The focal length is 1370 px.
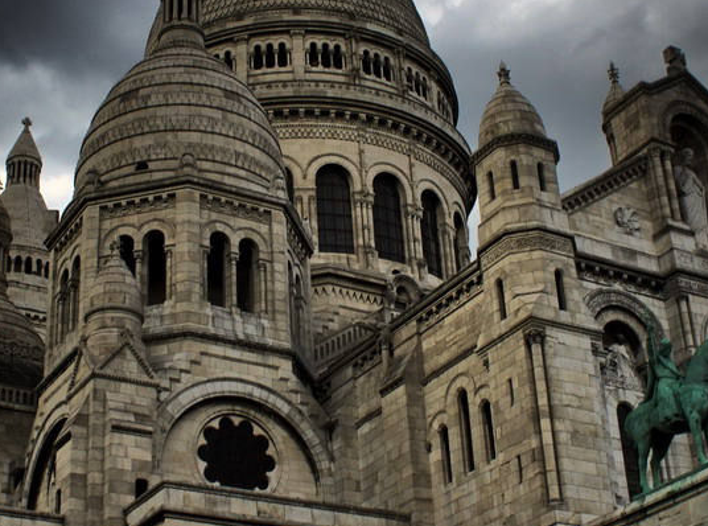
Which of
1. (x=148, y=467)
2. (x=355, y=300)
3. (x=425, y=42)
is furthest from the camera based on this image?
(x=425, y=42)

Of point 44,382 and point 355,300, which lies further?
point 355,300

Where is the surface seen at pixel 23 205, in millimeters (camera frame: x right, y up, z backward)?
(-17159, 2987, -71409)

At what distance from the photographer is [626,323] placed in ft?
110

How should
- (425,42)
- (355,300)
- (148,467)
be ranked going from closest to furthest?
(148,467) → (355,300) → (425,42)

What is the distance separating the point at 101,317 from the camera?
35.8 m

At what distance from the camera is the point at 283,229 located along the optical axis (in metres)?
40.7

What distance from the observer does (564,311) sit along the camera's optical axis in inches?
1250

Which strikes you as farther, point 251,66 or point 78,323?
point 251,66

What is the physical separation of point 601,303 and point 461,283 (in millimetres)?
3520

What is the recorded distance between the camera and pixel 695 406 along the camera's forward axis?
2709 cm

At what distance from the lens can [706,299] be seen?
34828 mm

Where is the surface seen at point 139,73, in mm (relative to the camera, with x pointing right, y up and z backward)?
(-6758, 5973, -43242)

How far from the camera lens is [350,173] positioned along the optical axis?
51621 millimetres

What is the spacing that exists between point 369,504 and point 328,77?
2183cm

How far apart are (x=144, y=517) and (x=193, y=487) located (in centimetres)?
130

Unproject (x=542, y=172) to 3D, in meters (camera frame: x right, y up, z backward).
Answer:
(4.61, 2.22, -33.53)

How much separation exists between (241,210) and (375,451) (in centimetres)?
855

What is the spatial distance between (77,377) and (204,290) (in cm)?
461

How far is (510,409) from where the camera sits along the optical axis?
31.2m

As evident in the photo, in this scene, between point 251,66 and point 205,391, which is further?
point 251,66

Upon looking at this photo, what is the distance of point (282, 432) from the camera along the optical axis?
37.7m

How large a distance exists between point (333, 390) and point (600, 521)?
39.5ft
